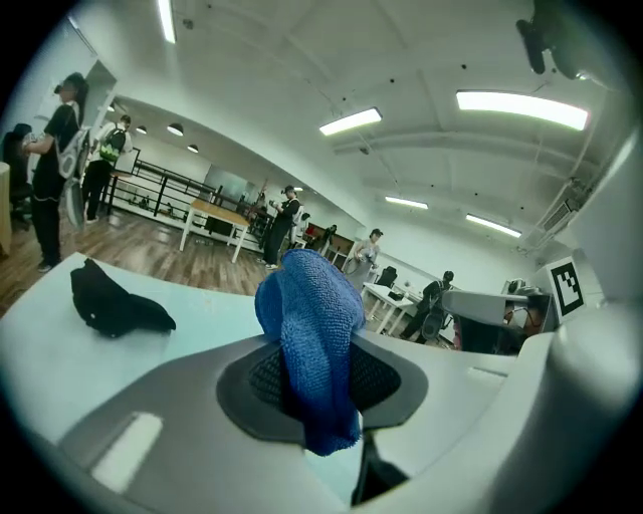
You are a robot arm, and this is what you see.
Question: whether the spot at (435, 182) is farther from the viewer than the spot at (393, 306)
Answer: Yes

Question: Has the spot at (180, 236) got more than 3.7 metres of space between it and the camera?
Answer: No

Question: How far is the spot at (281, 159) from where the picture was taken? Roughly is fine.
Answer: 3.2 metres

